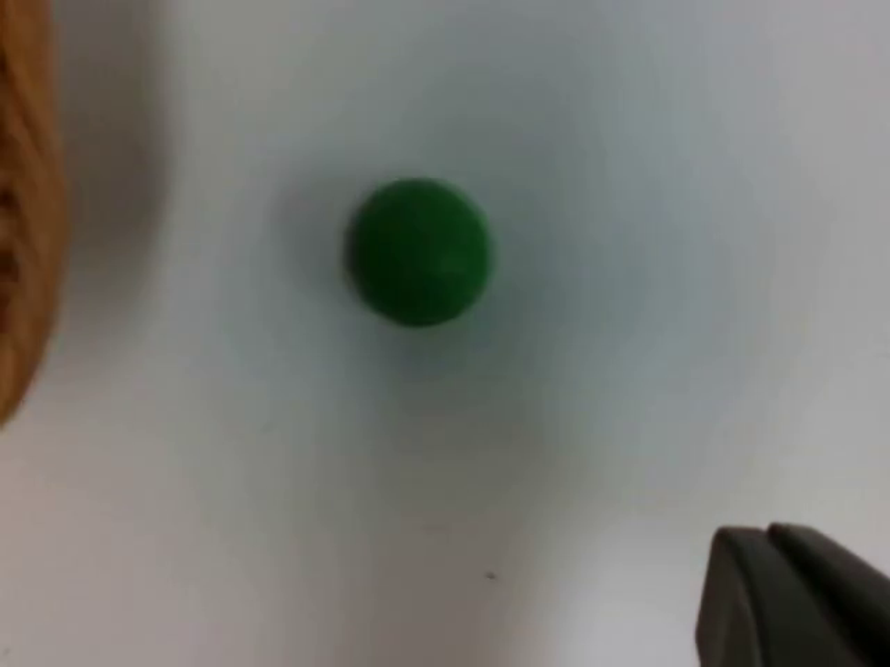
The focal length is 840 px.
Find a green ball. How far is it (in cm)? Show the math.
Position in the image: (419, 250)
Edge pixels: (346, 252), (492, 252)
Size in pixels = 492 - 346 = 146 px
Actual size ≈ 4.4 cm
Distance = focal length × actual size / size in pixels = 840 × 4.4 / 146 = 25.3 cm
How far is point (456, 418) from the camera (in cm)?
26.8
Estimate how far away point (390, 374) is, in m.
0.270
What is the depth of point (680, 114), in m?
0.272
